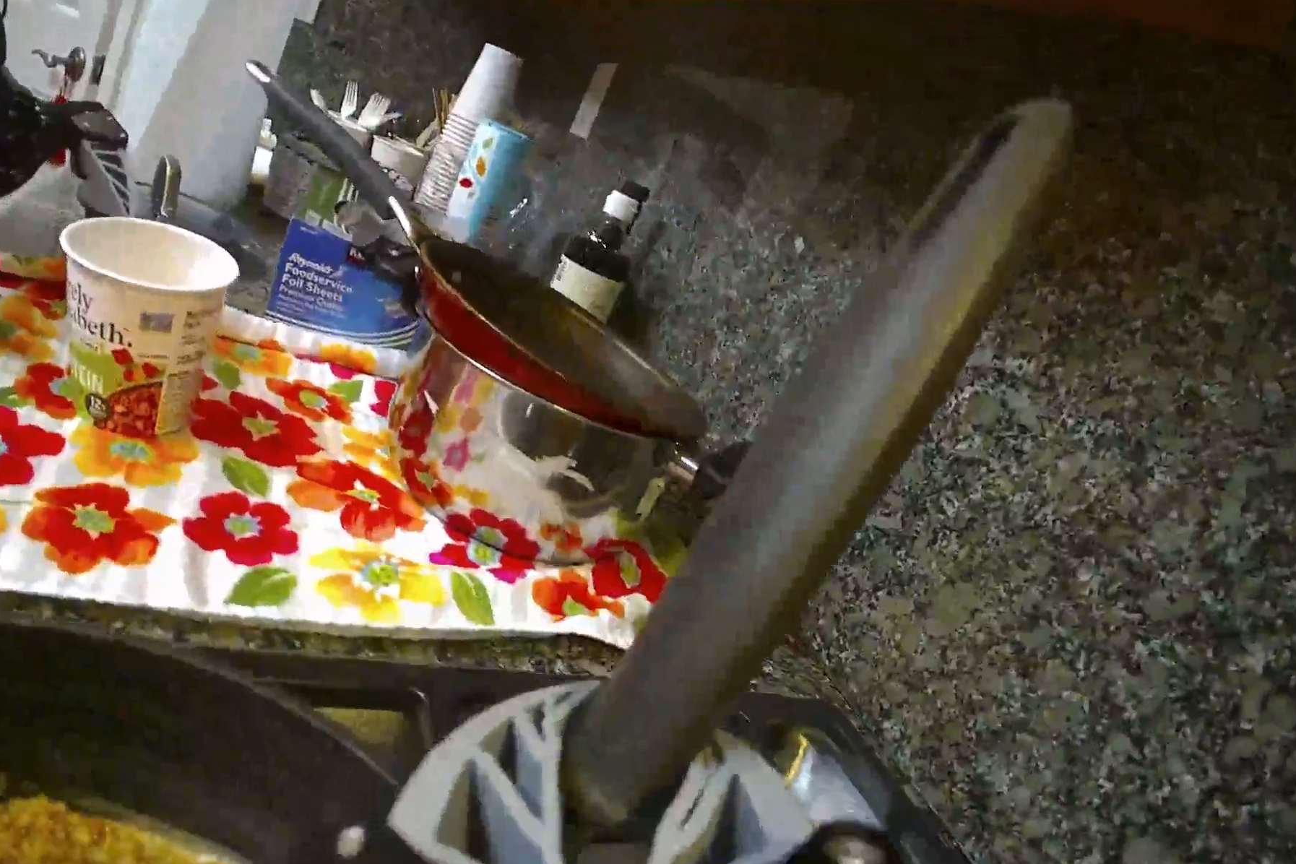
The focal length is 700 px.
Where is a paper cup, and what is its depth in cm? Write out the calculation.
Pixel: (145, 321)
Endpoints: (68, 304), (207, 351)
Size in the image = sqrt((207 - 68)^2 + (351 - 304)^2) = 147 px
Physical size: about 7.1 cm
Distance from the camera = focal length * physical size / size in the image = 700 * 7.1 / 147 = 33.8 cm
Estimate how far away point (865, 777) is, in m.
0.350
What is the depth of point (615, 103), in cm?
93.3
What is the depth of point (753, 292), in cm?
61.8
